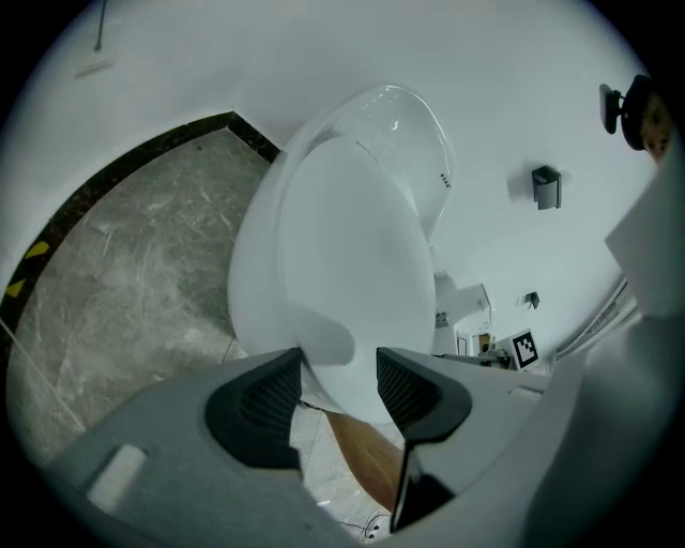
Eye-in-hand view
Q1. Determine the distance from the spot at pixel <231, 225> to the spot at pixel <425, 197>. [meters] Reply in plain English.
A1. The direct distance between the spot at pixel <231, 225> and the spot at pixel <425, 197> works out to 0.628 m.

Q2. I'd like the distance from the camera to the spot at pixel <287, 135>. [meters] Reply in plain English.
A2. Looking through the camera, the spot at pixel <287, 135> is about 0.569 m away.

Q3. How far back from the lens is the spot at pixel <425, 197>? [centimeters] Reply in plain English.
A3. In this image, the depth of the spot at pixel <425, 197> is roughly 40.9 cm.

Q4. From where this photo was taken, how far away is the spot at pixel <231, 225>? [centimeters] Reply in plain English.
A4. The distance between the lens and the spot at pixel <231, 225> is 48.6 cm.

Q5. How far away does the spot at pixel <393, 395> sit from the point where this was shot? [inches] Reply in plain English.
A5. Measured from the camera, the spot at pixel <393, 395> is 2.9 in away.

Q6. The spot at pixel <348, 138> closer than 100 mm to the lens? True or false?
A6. false

